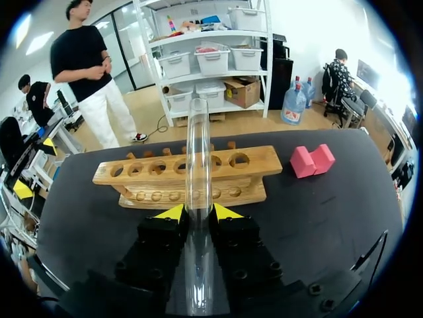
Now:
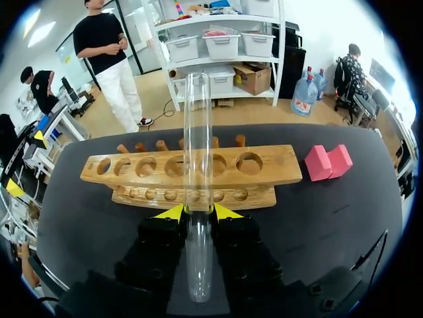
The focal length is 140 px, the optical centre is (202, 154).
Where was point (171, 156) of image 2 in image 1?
[178, 159]
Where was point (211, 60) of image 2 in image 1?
[203, 76]
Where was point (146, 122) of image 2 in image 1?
[141, 137]
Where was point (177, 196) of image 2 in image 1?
[180, 196]
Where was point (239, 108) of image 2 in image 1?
[231, 122]
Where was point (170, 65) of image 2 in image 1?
[163, 81]
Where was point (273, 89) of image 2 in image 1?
[263, 101]
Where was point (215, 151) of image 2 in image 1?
[212, 153]
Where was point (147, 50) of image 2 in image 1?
[140, 65]
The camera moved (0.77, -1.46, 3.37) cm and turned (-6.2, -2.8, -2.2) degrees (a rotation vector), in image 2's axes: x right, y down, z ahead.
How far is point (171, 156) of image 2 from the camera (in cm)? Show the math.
Same point in image 1: (178, 159)
Lens distortion: small
Corrected for the turn = (178, 159) rotated by (6.2, 2.8, 2.2) degrees = (185, 143)
Disparity in x = 185 − 171 = 14 px
Pixels from centre = 185 − 202 = -17 px
Depth = (focal length × move right − pixels from centre × move ahead) ÷ disparity = (140 × 0.77 − (-17) × 3.37) ÷ 14 = (107.8 − (-57.29)) ÷ 14 = 165.09 ÷ 14 = 11.8 cm
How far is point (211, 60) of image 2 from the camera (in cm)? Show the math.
Same point in image 1: (203, 76)
Lens distortion: too large to triangulate
Depth by eye ≈ 104.9 cm
